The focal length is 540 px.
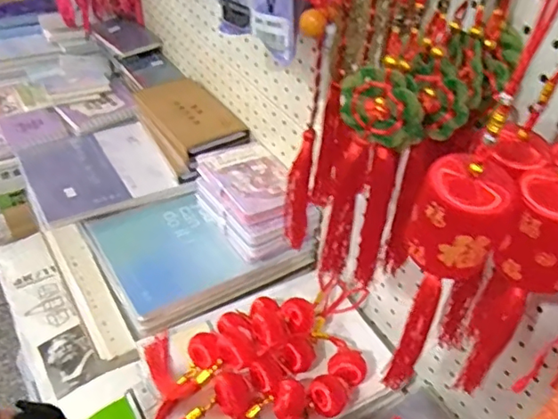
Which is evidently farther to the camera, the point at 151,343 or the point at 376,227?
the point at 151,343

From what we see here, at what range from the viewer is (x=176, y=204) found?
0.78 metres

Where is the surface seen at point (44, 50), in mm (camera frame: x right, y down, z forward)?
(-441, -300, 1054)

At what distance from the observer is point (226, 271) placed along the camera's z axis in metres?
0.71

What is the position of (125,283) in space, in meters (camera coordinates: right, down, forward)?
(-0.188, 0.091, 0.680)

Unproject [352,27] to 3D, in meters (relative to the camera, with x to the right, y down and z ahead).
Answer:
(0.054, -0.132, 0.392)

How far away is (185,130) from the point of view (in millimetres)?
788

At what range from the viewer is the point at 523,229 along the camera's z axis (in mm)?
288

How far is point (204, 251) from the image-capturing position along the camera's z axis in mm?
739

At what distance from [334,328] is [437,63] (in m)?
0.40

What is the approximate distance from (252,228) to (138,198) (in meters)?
0.19

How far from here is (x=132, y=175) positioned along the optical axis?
2.666 ft

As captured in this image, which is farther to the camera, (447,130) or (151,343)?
(151,343)

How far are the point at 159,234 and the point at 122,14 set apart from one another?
1.692 ft

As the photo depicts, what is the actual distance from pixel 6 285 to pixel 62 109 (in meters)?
0.34

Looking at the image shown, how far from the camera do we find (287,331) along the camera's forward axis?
1.956 feet

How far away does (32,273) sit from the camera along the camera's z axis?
1.00 meters

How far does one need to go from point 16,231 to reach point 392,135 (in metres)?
1.00

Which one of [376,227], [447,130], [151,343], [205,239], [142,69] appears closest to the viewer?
[447,130]

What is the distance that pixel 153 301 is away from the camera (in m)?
0.66

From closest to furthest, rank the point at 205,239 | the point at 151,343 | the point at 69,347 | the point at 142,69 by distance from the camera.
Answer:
the point at 151,343 → the point at 205,239 → the point at 69,347 → the point at 142,69

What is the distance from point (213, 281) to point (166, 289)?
58 millimetres

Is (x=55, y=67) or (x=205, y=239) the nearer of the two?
(x=205, y=239)
